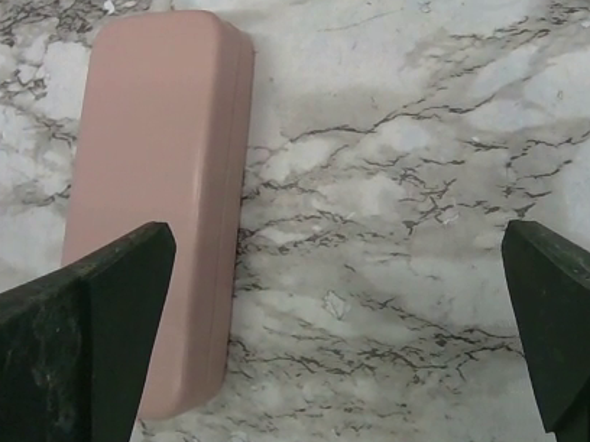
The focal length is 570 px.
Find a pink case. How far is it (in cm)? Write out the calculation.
Position in the image: (162, 139)
Edge pixels: (69, 204), (238, 220)
Apparent size = √((238 - 69)² + (220 - 204)²) = 170 px
Real size ≈ 7.2 cm
Distance from the camera = focal length × real size / apparent size = 570 × 7.2 / 170 = 24.1 cm
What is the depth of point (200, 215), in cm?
21.7
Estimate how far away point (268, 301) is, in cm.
23.3
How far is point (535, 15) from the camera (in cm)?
21.4
